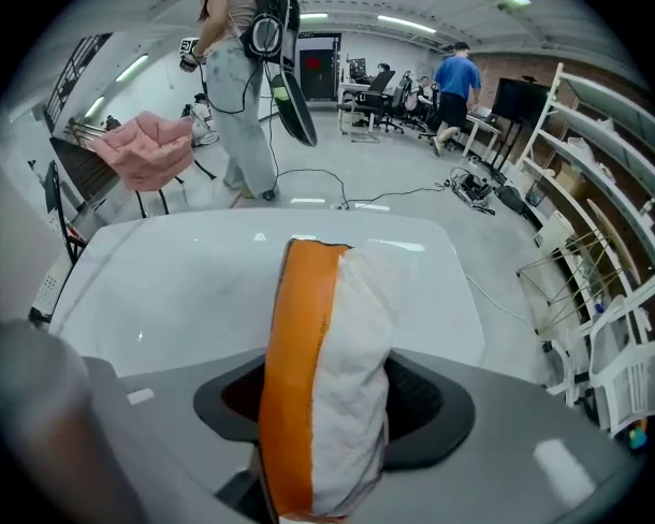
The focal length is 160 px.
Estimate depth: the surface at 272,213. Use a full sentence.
The surface at 272,213 sits 23.5 centimetres from the camera.
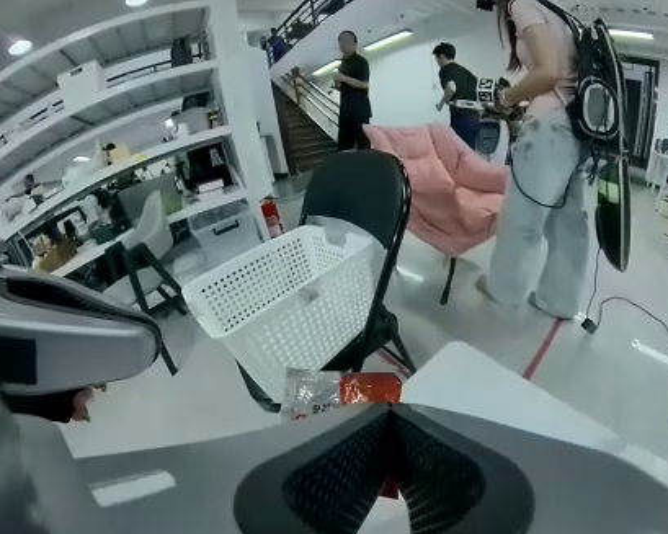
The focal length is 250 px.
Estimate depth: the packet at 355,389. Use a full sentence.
The packet at 355,389 sits 11.9 centimetres from the camera.
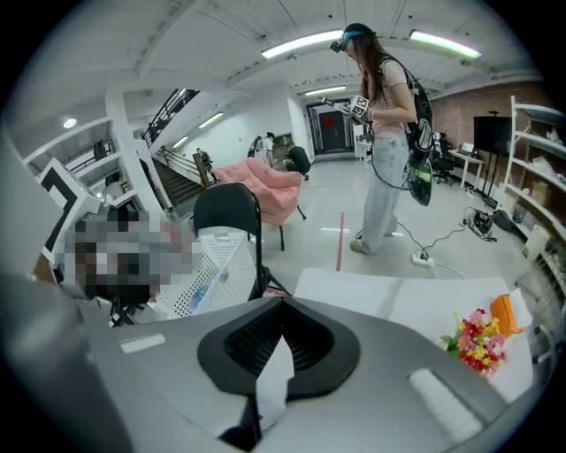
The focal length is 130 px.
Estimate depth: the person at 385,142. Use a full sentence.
The person at 385,142 sits 57.5 centimetres from the camera.
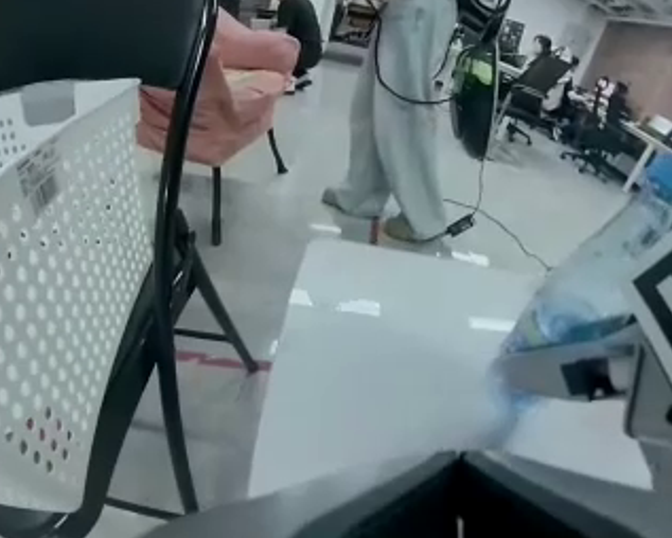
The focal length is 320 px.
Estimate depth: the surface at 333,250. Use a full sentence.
The surface at 333,250 sits 43.5 centimetres from the camera.
